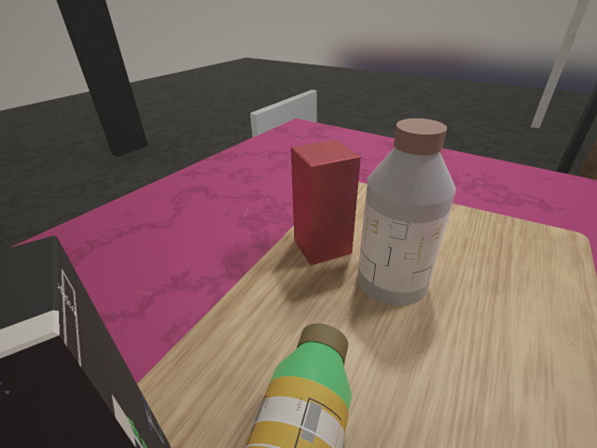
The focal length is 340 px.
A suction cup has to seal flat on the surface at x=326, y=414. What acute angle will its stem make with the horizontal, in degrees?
55
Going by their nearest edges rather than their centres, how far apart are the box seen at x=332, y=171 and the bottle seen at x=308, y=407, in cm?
8.9
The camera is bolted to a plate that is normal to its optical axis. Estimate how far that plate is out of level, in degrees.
55
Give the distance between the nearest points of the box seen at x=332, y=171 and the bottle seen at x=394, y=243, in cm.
1.6
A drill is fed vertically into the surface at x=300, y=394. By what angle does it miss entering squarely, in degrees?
1
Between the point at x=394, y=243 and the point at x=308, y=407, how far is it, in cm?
11.9
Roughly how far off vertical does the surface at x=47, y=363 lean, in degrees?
0
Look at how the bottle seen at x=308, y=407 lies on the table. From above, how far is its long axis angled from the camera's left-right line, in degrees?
73
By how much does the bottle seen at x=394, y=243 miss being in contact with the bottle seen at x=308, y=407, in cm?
6.4
